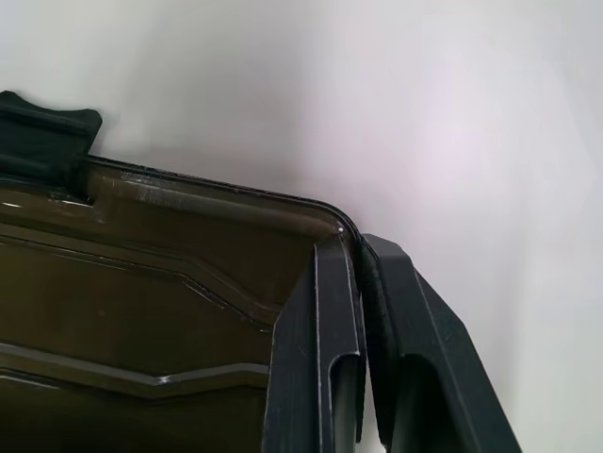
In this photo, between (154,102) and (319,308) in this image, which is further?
(154,102)

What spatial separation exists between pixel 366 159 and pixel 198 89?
5.8 cm

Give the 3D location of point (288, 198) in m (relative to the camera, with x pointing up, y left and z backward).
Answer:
(0.007, 0.002, -0.101)

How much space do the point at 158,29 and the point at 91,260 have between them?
0.076 m

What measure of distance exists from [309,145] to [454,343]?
73 mm

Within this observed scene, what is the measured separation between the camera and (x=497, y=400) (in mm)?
55

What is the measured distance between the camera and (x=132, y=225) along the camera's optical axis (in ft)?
0.343

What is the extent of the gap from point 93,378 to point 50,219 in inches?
1.90

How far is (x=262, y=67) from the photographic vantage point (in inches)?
4.70

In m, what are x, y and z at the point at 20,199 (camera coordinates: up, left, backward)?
(0.008, 0.079, -0.106)

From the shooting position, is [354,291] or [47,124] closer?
[354,291]

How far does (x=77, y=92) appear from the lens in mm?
118

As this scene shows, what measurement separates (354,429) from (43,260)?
0.328 ft

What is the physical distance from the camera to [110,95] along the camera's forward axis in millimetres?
118

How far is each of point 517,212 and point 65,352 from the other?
140 millimetres

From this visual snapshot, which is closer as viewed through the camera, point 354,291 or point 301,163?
point 354,291

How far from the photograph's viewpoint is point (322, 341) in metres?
0.061

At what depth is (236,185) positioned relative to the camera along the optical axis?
11.1 centimetres

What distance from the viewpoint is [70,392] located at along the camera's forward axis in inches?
4.31

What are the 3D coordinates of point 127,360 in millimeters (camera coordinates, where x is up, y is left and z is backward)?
(-39, 49, -107)

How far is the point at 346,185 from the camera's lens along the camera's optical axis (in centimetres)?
11.4
